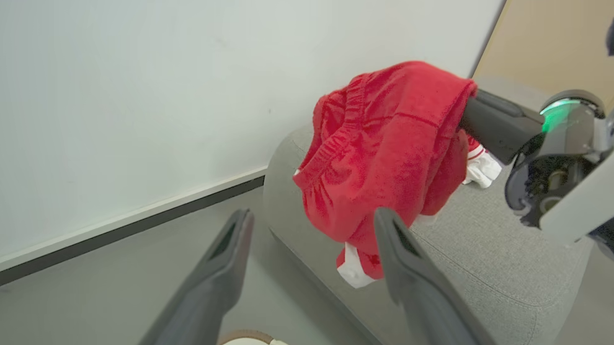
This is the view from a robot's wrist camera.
Locate the held garment with one point. If it isn't there, say 'can't see it'. (386, 148)
